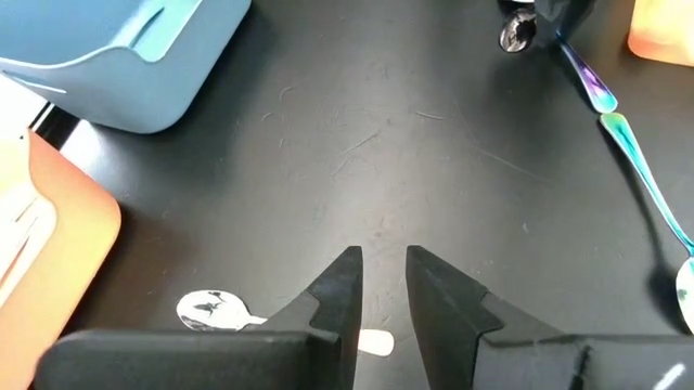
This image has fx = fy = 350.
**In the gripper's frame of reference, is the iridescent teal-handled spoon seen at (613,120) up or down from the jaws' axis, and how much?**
Up: 0.6 inches.

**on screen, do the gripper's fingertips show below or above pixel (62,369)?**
Above.

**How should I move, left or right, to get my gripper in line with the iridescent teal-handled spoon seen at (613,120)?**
Right.

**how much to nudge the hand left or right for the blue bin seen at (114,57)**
Left: 7.9 inches.

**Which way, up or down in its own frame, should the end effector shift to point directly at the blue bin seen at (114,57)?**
Up.

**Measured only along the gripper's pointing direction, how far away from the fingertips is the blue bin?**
Approx. 8.0 inches.

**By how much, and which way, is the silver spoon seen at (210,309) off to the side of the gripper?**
Left: 4.8 inches.

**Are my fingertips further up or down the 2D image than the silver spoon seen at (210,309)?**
Up.

